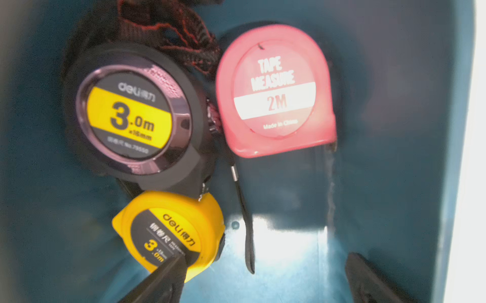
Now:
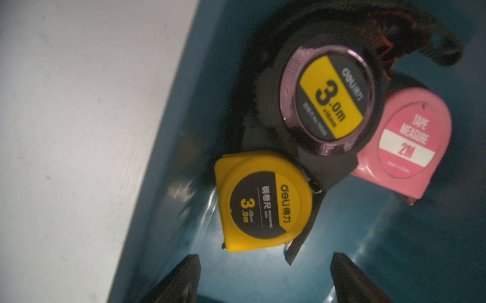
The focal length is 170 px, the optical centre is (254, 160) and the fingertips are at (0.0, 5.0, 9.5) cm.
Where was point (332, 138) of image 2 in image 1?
[157, 150]
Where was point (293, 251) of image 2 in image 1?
[248, 259]
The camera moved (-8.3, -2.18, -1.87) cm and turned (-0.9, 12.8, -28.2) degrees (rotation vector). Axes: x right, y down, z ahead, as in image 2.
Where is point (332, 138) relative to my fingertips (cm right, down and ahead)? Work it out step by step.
Same point in image 1: (157, 150)
Lens distortion: small
Without the rotation = (157, 150) rotated by (0.9, -12.8, 28.2) degrees = (121, 83)
Parallax in x = 121 - 332 = -211 px
Pixels from centre = 121 - 254 = -133 px
Depth = (focal length · move right - pixels from centre · move ahead) / parallax = (170 · (-8.3) - (-133) · (-1.87)) / (-211) = (-1411 - 248.71) / (-211) = -1659.71 / (-211) = 7.9 cm
Right of the camera = (x - centre x) · depth / focal length = (332 - 254) · 7.9 / 170 = 3.6 cm
Down from the camera = (y - centre y) · depth / focal length = (138 - 160) · 7.9 / 170 = -1.0 cm
From the fingertips = (right, down, depth) - fingertips = (3.6, -1.0, 7.9) - (0.0, 5.0, 9.5) = (3.6, -6.0, -1.6) cm
Would the fingertips close on that exact spot? no
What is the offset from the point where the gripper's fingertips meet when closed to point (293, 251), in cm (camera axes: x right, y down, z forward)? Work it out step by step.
Same point in image 1: (248, 259)
Lens distortion: small
Without the rotation = (248, 259) rotated by (0.9, -12.8, 28.2) degrees = (162, 237)
Parallax in x = 162 - 293 = -131 px
Pixels from centre = 162 - 254 = -92 px
Depth = (focal length · move right - pixels from centre · move ahead) / parallax = (170 · (-8.3) - (-92) · (-1.87)) / (-131) = (-1411 - 172.04) / (-131) = -1583.04 / (-131) = 12.1 cm
Right of the camera ≈ 2.7 cm
Down from the camera ≈ 6.1 cm
From the fingertips = (right, down, depth) - fingertips = (2.7, 6.1, 12.1) - (0.0, 5.0, 9.5) = (2.7, 1.1, 2.6) cm
Would the fingertips close on that exact spot? no
